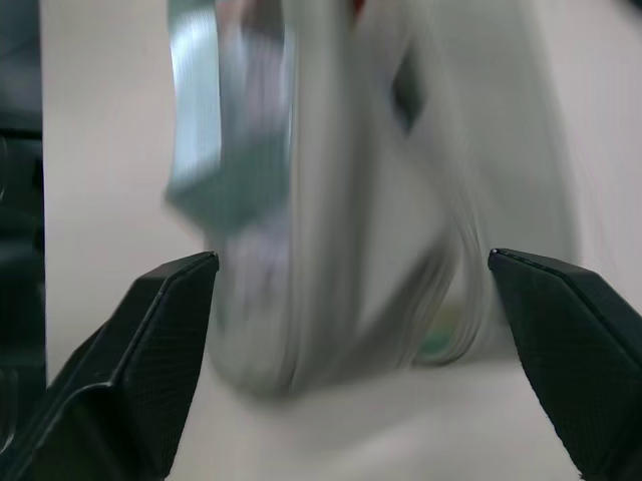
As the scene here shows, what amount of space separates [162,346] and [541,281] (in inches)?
2.94

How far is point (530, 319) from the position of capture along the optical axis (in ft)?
0.28

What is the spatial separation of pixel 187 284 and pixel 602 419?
0.252ft

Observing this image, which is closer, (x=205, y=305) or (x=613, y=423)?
(x=613, y=423)

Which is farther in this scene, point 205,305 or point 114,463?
point 205,305

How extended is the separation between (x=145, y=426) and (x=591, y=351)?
74 millimetres

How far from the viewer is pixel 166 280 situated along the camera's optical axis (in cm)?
7.5

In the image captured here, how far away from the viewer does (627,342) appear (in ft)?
0.20

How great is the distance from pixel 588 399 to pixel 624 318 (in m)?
0.01

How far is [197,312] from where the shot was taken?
0.09 meters

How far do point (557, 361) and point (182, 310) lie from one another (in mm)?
73

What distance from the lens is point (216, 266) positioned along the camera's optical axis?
10.0 cm

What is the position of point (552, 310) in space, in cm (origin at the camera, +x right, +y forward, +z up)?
(4.6, 7.7, -1.4)

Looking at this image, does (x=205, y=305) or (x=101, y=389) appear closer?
(x=101, y=389)

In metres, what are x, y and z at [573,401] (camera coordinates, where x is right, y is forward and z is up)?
(0.046, 0.071, -0.029)

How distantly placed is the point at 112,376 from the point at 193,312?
1.02 inches

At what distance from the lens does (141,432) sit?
6.2 cm

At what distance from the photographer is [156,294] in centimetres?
7.1

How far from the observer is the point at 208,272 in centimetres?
9.3

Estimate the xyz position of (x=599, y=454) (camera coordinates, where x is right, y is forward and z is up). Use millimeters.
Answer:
(47, 64, -35)

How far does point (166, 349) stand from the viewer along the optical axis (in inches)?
2.71
